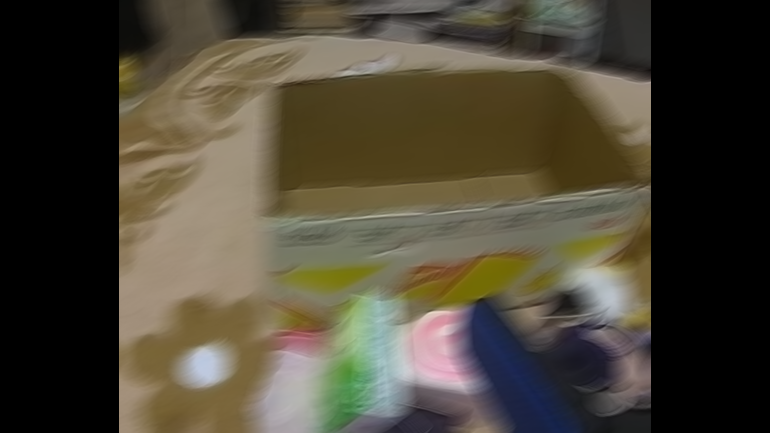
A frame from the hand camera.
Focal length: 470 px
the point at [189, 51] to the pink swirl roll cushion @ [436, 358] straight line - 1226 mm.
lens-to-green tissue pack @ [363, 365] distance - 230 mm.
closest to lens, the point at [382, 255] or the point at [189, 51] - The point at [382, 255].
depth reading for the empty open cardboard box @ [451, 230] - 257 mm.
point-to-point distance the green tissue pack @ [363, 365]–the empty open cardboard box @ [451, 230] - 84 mm.
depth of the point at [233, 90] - 565 mm.
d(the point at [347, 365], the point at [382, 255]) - 64 mm.
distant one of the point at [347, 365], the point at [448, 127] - The point at [448, 127].
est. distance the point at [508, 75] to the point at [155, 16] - 1083 mm.
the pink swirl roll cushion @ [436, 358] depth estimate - 251 mm.
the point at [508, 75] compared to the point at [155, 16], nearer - The point at [508, 75].
